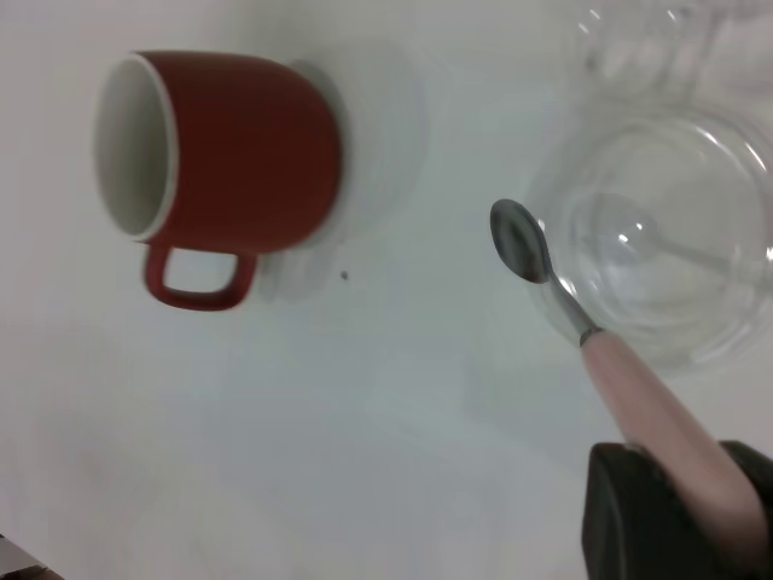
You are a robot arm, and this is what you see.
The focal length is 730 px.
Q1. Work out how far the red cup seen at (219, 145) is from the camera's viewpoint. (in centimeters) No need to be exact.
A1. 29 centimeters from the camera.

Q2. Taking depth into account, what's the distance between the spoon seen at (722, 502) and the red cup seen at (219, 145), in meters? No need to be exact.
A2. It comes to 0.23 meters.

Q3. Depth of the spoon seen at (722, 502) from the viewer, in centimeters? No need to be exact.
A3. 11 centimeters from the camera.

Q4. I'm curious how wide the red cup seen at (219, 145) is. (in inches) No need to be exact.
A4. Maybe 4 inches.

